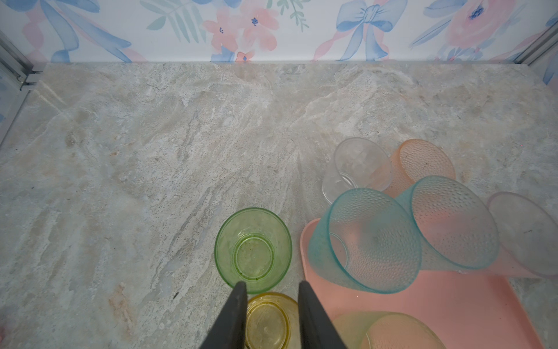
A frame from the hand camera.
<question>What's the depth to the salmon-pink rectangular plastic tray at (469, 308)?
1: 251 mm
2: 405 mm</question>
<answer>1</answer>
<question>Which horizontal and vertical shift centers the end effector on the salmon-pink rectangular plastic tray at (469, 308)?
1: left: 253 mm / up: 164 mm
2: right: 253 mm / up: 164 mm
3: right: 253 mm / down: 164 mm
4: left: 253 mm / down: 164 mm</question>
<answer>3</answer>
